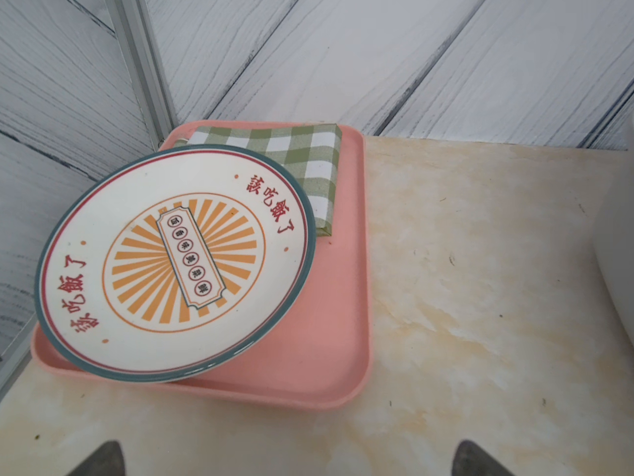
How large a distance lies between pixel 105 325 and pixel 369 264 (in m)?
0.187

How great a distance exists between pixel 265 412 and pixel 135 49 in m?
0.390

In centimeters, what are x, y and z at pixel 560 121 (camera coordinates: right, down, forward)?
(25.5, -11.5, 39.7)

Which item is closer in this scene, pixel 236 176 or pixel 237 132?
pixel 236 176

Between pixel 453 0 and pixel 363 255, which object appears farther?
pixel 453 0

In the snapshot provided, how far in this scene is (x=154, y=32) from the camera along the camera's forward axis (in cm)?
37.2

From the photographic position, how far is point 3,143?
0.790ft

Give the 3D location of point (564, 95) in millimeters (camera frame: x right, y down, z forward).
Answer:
(248, -134, 382)

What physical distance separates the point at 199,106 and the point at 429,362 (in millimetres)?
380

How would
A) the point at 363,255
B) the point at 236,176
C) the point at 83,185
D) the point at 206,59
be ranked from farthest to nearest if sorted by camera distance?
the point at 206,59 > the point at 83,185 > the point at 236,176 > the point at 363,255

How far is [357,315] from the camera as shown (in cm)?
22.8

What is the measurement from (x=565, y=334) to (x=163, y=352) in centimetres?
25.7

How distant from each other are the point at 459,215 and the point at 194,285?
0.232m

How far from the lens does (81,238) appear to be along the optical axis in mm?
237

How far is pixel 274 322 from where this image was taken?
0.627ft

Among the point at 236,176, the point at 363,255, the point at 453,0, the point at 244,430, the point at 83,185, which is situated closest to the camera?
the point at 244,430

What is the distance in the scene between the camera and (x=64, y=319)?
7.61 inches

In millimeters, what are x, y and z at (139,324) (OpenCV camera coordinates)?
(-119, 54, 205)

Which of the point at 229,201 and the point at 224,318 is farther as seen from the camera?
the point at 229,201

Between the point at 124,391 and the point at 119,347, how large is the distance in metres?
0.025

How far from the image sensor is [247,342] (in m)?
0.184

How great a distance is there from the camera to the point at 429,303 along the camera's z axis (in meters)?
0.243

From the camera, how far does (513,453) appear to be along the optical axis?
0.180 meters
